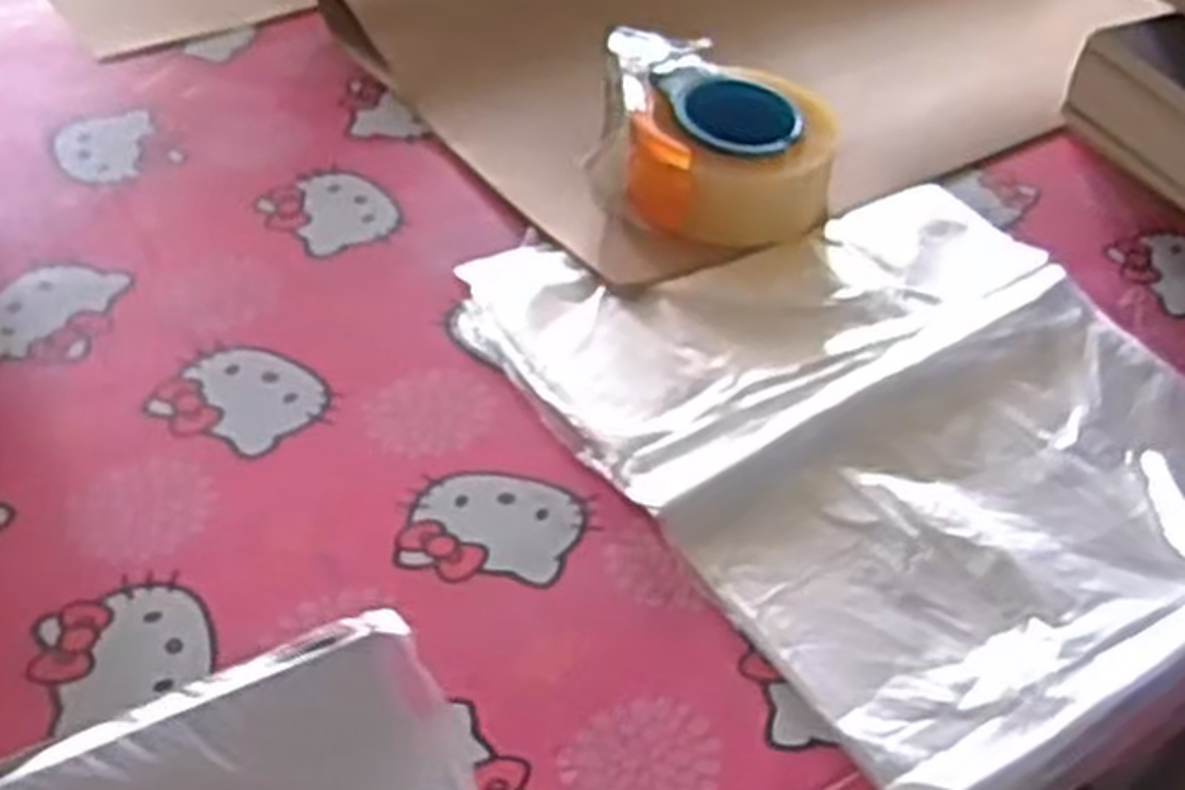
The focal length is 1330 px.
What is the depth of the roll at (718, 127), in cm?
83.2
